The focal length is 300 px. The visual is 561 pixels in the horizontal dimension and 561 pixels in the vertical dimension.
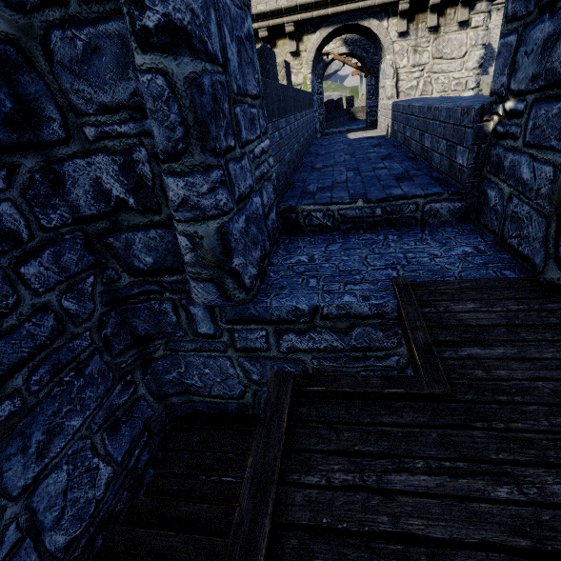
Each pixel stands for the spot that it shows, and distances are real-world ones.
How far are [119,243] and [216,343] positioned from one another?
1.50m

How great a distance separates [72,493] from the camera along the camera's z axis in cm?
291

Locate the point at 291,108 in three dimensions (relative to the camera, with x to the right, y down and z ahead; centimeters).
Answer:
(25, -376, 659)

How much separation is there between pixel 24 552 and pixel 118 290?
2228 millimetres

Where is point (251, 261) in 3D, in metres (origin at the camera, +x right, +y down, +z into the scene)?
(-0.30, -0.20, 3.21)

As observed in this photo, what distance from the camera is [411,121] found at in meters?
6.85

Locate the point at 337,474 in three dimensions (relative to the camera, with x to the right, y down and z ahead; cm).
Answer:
(31, 105, 165)

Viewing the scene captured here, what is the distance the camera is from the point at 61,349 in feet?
9.35

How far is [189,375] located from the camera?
400 centimetres

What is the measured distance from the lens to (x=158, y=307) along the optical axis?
3.47m

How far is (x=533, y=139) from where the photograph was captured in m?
2.83

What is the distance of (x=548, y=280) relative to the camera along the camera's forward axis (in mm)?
2739

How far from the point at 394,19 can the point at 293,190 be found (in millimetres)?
10191

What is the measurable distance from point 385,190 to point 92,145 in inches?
150

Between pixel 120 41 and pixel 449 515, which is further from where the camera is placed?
pixel 120 41

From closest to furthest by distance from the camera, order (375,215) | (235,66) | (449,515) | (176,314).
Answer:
(449,515) < (235,66) < (176,314) < (375,215)

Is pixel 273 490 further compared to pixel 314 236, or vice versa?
pixel 314 236

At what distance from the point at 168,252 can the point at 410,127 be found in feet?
21.8

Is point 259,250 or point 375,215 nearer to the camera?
point 259,250

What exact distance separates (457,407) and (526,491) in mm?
494

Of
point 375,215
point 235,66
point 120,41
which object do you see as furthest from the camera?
point 375,215

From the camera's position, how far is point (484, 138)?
373 centimetres

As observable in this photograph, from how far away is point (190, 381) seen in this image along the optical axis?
4053 millimetres
